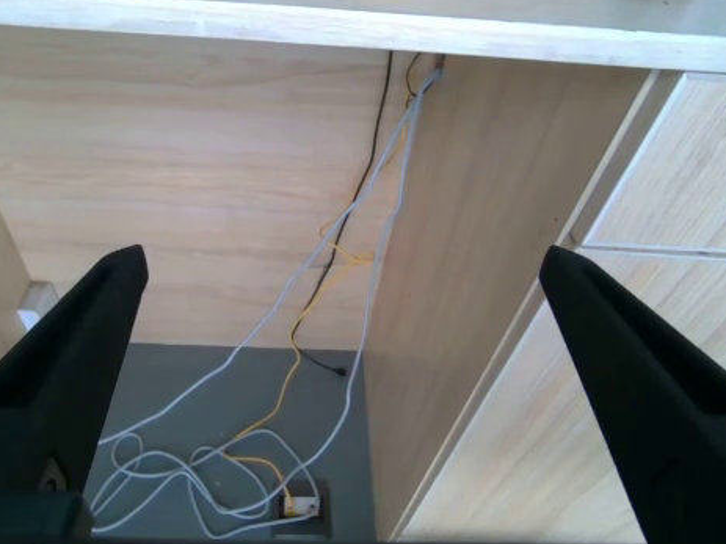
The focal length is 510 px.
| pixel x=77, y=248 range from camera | 38.3 inches |
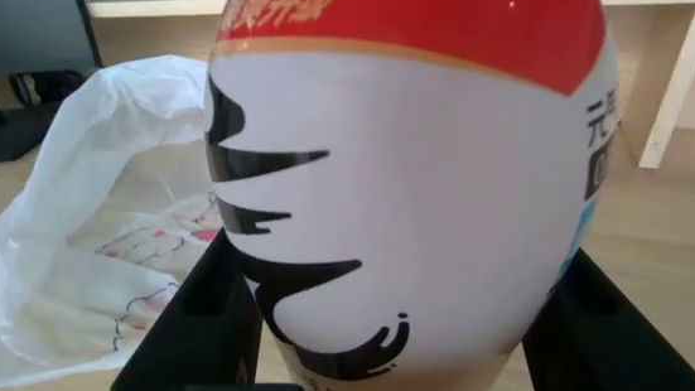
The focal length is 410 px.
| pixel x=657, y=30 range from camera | 15.7 inches |
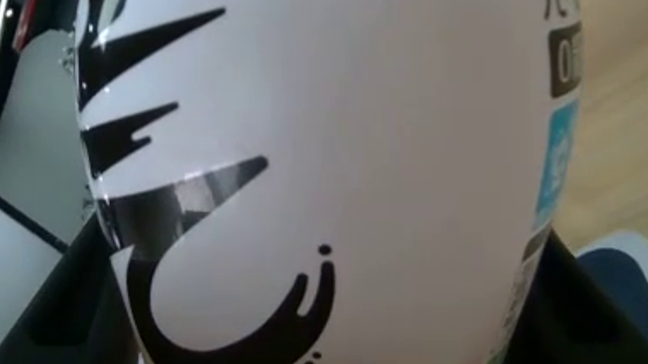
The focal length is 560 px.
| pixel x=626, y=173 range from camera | 11.2 inches |
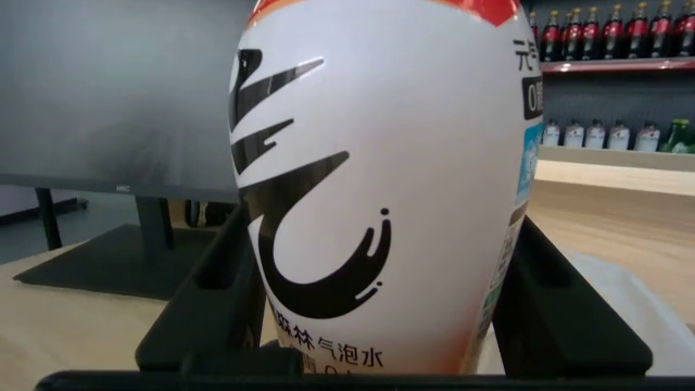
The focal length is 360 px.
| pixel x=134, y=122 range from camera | 18.0 inches |
